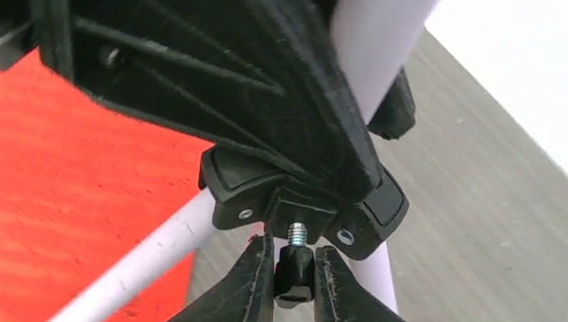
Measure the straight-line distance from the spot at (211, 43) to the spot at (448, 0). Measure in millimetres. 583 mm
The spot at (100, 319) or the spot at (211, 43), farther from camera? the spot at (100, 319)
Which has the lower depth value, the spot at (448, 0) or the spot at (61, 201)? the spot at (61, 201)
Which is further into the scene, the spot at (468, 54) or the spot at (327, 259)? the spot at (468, 54)
Camera distance of the spot at (300, 232) (millimetres)? 142 mm
How much is the distance from the spot at (300, 232) to the spot at (468, 54) (millimetres)? 552 mm
